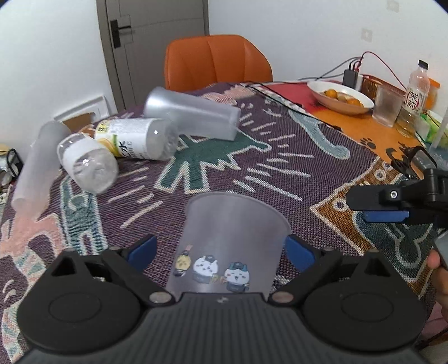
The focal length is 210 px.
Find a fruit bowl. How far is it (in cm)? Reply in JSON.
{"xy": [340, 97], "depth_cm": 45.8}
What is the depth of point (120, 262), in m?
0.079
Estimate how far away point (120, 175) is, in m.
0.274
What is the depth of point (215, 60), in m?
0.733
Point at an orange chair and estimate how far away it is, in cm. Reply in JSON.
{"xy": [217, 60], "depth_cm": 73.5}
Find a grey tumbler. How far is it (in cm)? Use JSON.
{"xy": [193, 113], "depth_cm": 30.6}
